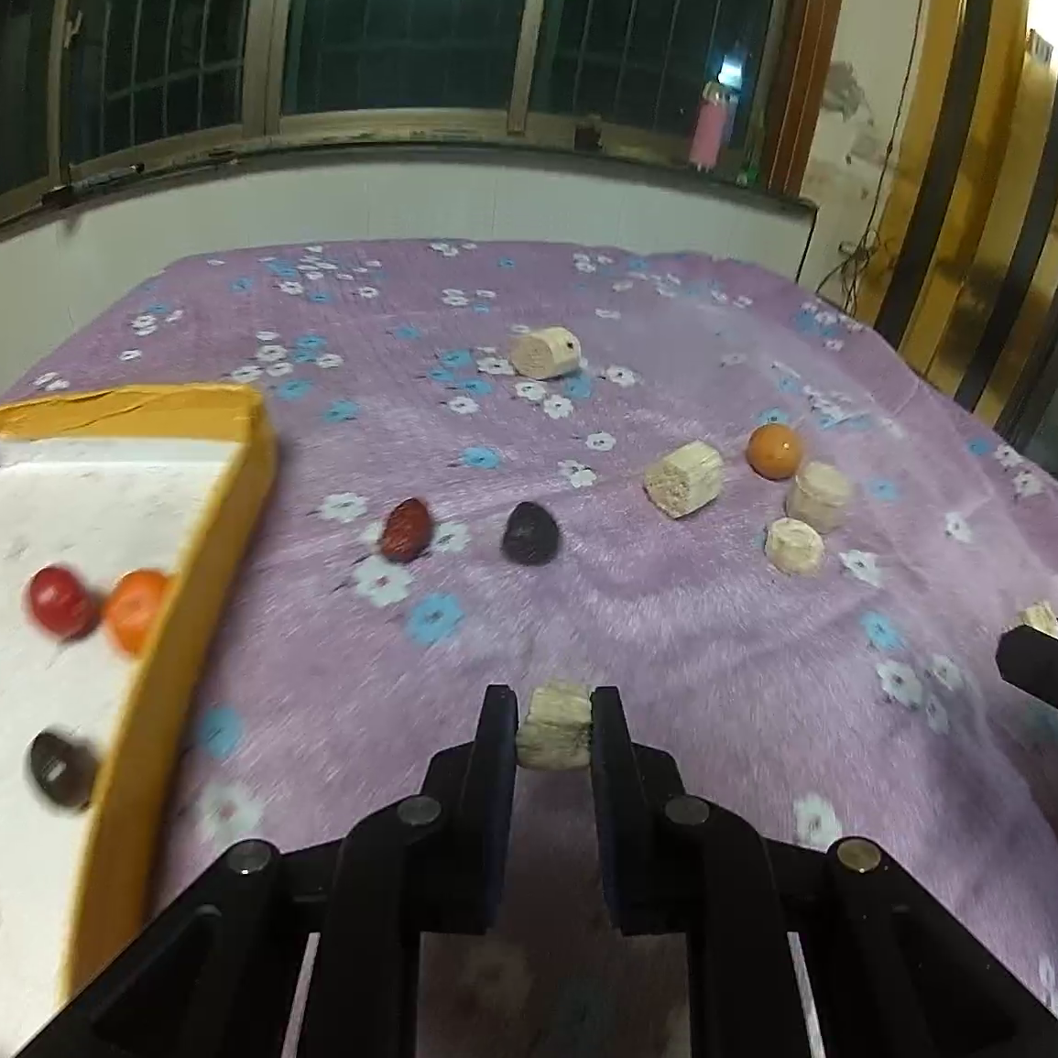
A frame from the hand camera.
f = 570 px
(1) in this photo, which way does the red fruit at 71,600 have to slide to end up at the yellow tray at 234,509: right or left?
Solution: Right.
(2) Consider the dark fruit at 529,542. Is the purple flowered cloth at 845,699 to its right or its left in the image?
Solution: Right.
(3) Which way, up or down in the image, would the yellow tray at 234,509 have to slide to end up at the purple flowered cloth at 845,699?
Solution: Down.
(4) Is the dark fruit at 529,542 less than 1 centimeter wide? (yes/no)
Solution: No.
